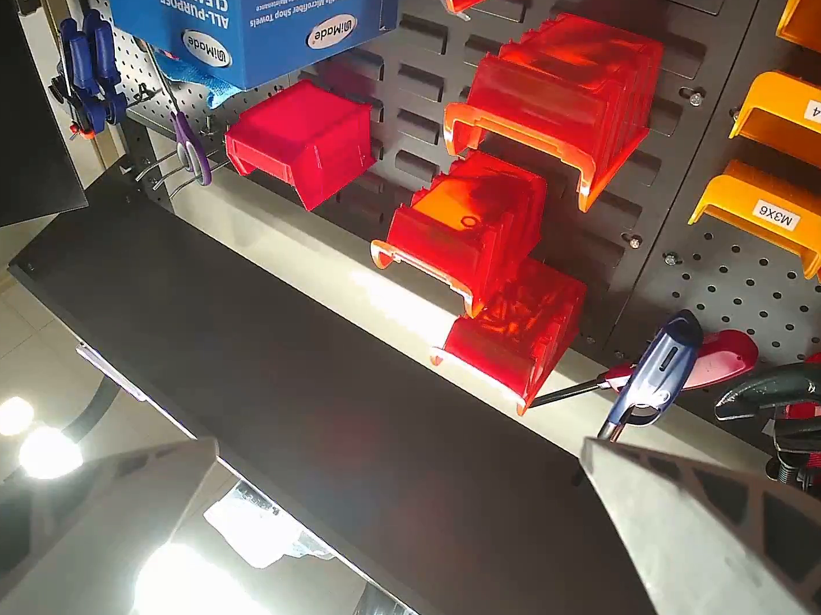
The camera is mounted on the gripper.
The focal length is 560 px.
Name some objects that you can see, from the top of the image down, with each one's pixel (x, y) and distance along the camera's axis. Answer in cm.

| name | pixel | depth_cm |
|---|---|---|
| red plastic bin | [576, 90] | 32.3 |
| red plastic bin | [317, 141] | 56.0 |
| red plastic bin | [472, 230] | 47.0 |
| red plastic bin | [519, 338] | 52.4 |

